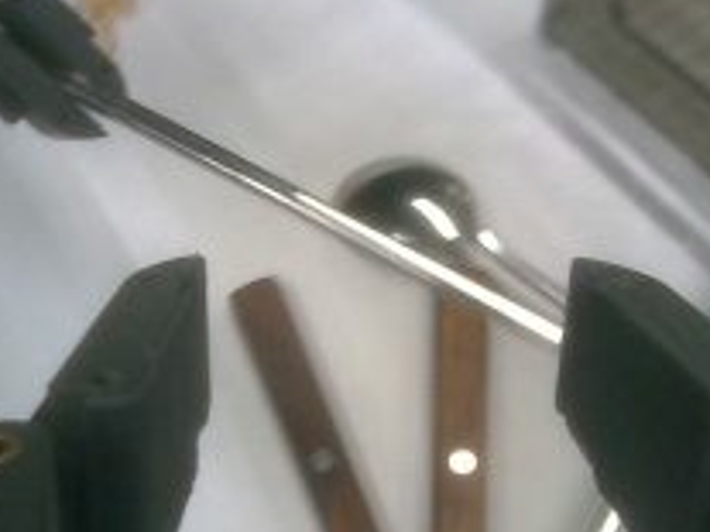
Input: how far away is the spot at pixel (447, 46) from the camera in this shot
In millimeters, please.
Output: approx. 286 mm
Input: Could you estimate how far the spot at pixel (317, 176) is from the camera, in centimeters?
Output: approx. 26.3 cm
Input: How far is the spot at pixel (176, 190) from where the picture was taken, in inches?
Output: approx. 10.4 in
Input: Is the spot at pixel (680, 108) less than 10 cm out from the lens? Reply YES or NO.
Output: NO
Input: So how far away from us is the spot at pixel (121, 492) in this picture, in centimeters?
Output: approx. 6.8 cm
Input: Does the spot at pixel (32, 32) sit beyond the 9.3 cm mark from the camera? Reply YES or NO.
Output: YES
